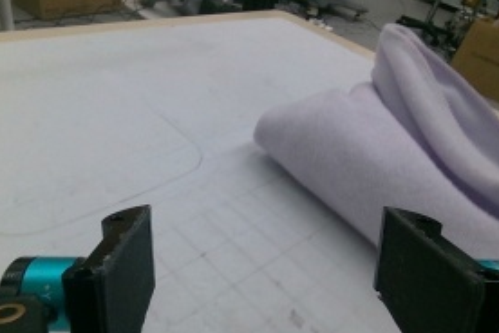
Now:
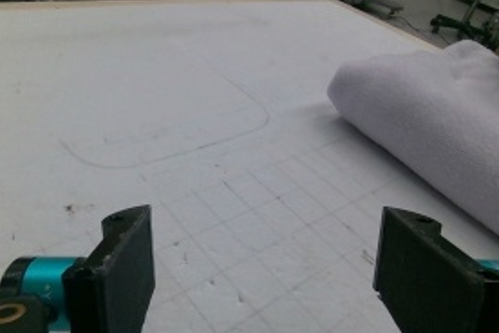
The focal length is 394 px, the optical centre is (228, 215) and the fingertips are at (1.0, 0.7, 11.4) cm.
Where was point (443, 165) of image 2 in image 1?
[376, 206]
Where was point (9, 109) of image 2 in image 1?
out of view
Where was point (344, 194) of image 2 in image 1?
[276, 243]
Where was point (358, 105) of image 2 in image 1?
[283, 149]
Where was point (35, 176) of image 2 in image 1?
out of view
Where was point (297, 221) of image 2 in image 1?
[221, 282]
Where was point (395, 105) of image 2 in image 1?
[319, 147]
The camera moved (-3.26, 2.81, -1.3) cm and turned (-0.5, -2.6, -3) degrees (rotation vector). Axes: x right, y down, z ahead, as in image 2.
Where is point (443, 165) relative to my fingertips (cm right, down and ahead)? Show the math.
In image 1: (376, 206)
Lens distortion: small
With the camera's turn undone = (376, 206) rotated by (0.5, 2.6, 3) degrees = (397, 211)
Disparity in x = 397 - 443 = -46 px
Pixels from centre = 397 - 228 = 169 px
Depth = (focal length × move right - pixels from centre × move ahead) / disparity = (394 × (-3.26) - 169 × (-1.3)) / (-46) = (-1284.44 - (-219.7)) / (-46) = -1064.74 / (-46) = 23.1 cm
Right of the camera ≈ 12.8 cm
Down from the camera ≈ -2.9 cm
Offset = (right, down, depth) - fingertips = (12.8, -2.9, 23.1) - (1.0, 0.7, 11.4) = (11.8, -3.6, 11.7) cm
Would closing now pinch that exact spot? no
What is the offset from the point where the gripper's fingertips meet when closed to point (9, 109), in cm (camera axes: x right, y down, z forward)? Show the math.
In image 1: out of view, so can't triangulate
Depth by eye ≈ 22.8 cm
Right of the camera = (x - centre x) × depth / focal length = (9 - 228) × 22.8 / 394 = -12.7 cm
Down from the camera = (y - centre y) × depth / focal length = (109 - 215) × 22.8 / 394 = -6.1 cm
Offset = (right, down, depth) - fingertips = (-12.7, -6.1, 22.8) - (1.0, 0.7, 11.4) = (-13.7, -6.8, 11.4) cm
Would closing now pinch that exact spot? no
